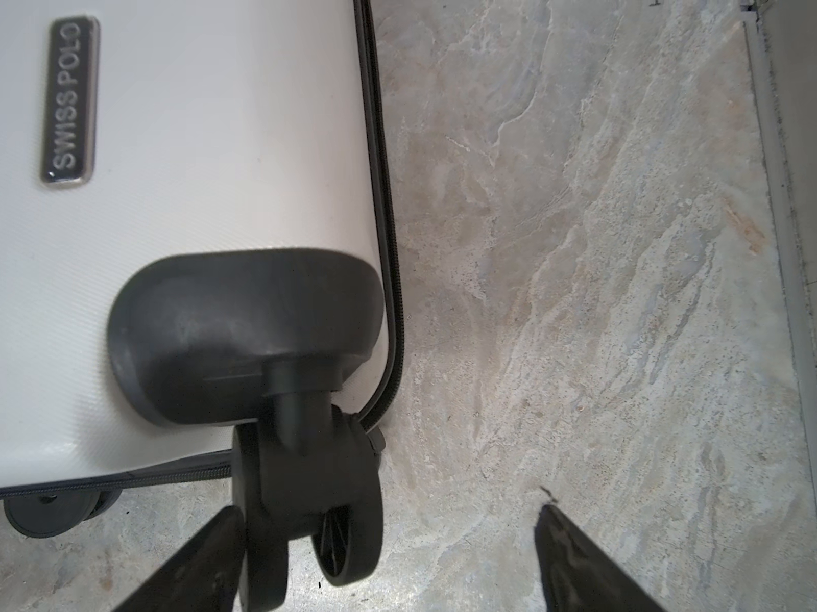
1. So is the glossy badge at <68, 103> left of the fingers, or right of them? Answer in a sentence.
From the hand's current position, the glossy badge at <68, 103> is to the left.
2. Up or down, going by the wrist camera, to point the end effector at the glossy badge at <68, 103>? Answer in a sentence.
Aiming the end effector at the glossy badge at <68, 103> requires, in the camera image, a move up.
3. In this picture, how far from the camera is the glossy badge at <68, 103>, in metres? Answer in a sentence.
The z-distance from the camera to the glossy badge at <68, 103> is 0.11 m.
